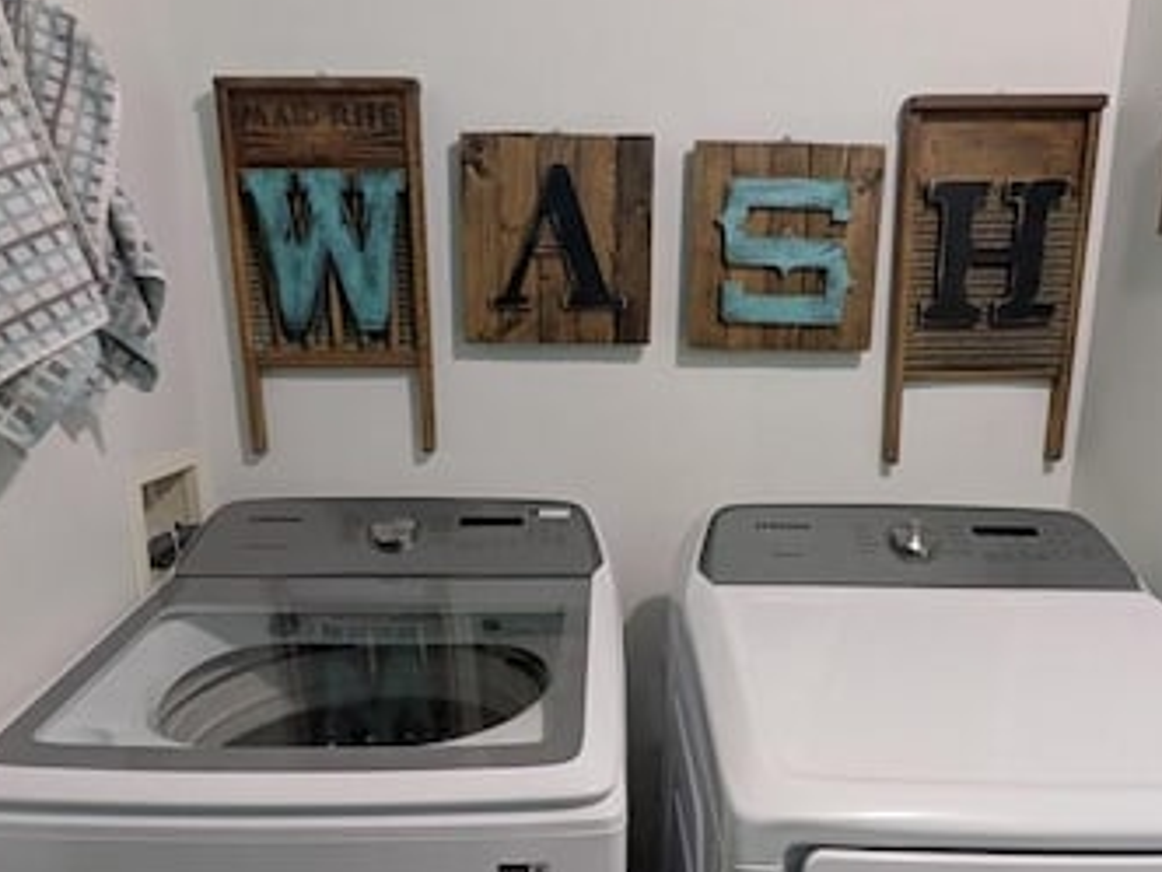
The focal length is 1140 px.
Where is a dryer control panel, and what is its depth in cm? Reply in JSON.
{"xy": [911, 548], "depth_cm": 153.4}
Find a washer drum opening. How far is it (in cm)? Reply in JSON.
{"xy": [348, 695], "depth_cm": 147.9}
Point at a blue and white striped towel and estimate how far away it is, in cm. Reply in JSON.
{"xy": [19, 197], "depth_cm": 110.9}
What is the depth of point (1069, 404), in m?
1.796
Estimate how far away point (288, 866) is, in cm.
106.7
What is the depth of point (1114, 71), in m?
1.680
